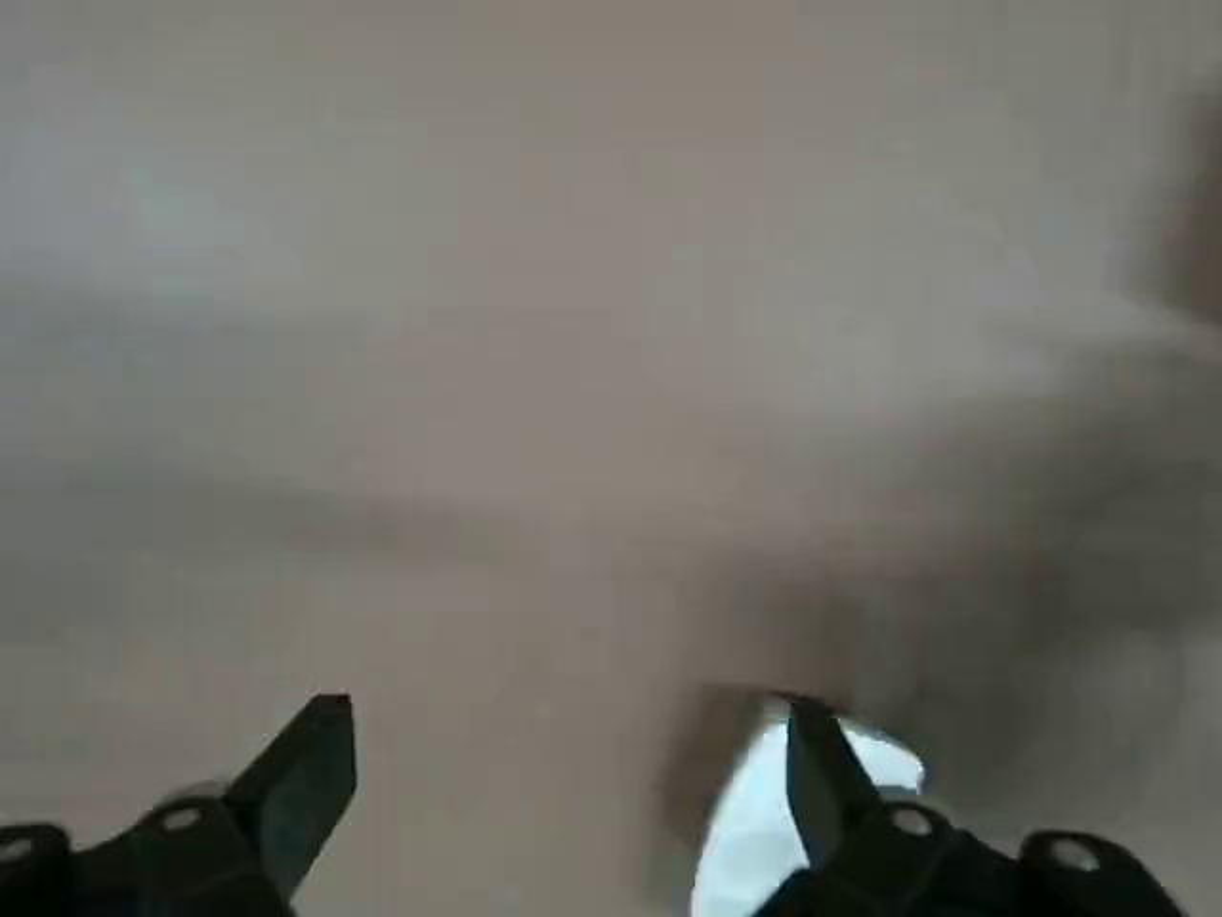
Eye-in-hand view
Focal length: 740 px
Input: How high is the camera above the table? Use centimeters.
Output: It's 34.4 centimeters up.
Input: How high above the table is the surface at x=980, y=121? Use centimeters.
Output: Its height is 0.0 centimeters.
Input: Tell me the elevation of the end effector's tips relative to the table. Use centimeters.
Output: I'd estimate 19.8 centimeters.
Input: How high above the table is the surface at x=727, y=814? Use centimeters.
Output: It's 2.4 centimeters up.
